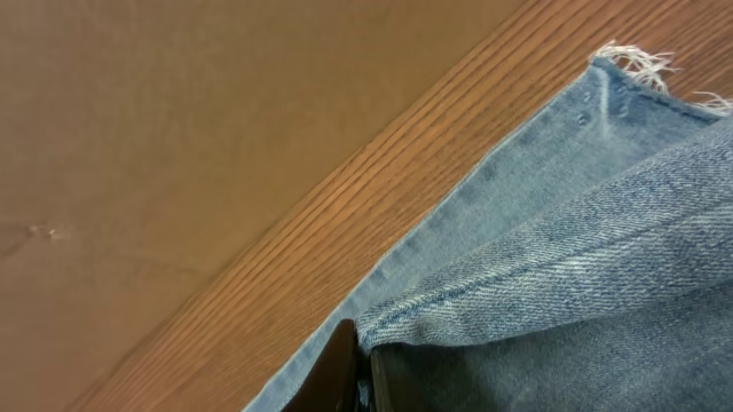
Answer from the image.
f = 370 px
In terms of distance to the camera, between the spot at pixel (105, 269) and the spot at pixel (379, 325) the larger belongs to the spot at pixel (105, 269).
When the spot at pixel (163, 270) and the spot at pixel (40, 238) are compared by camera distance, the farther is the spot at pixel (163, 270).
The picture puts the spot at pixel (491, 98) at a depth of 22.8 centimeters.
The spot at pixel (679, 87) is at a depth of 16.7 centimeters.
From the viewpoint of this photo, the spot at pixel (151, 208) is 26.1 centimeters away.
